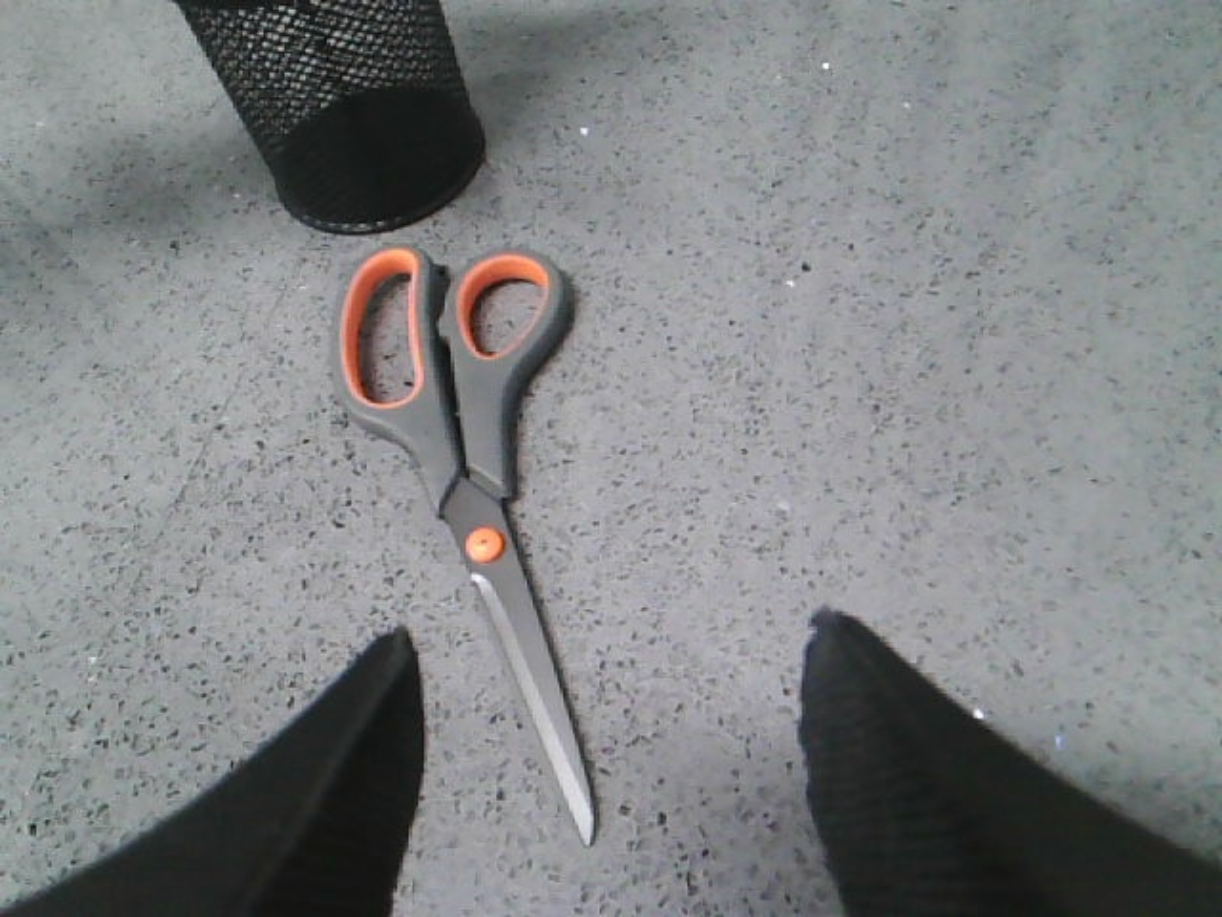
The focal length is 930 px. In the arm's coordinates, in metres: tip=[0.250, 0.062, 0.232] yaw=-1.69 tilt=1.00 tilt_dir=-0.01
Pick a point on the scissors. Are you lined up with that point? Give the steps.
Scissors: at (455, 415)
Where the gripper would land if lowered straight down: (715, 882)
Gap right in the image ≈ -0.066 m
Gap up in the image ≈ 0.131 m
Image right, in the arm's axes = (cos(yaw), sin(yaw)) = (cos(-1.69), sin(-1.69)) = (-0.119, -0.993)
Image up, in the arm's axes = (-sin(yaw), cos(yaw)) = (0.993, -0.119)
Move = gap right * image right + gap up * image up = -0.066 * (-0.119, -0.993) + 0.131 * (0.993, -0.119) = (0.138, 0.050) m
Goal = tip + move = (0.250, 0.062) + (0.138, 0.050) = (0.388, 0.112) m
Length of the move = sqrt(0.138^2 + 0.050^2) = 0.147 m
Lined up (within 0.02 m)? 0.147 >= 0.02, so no
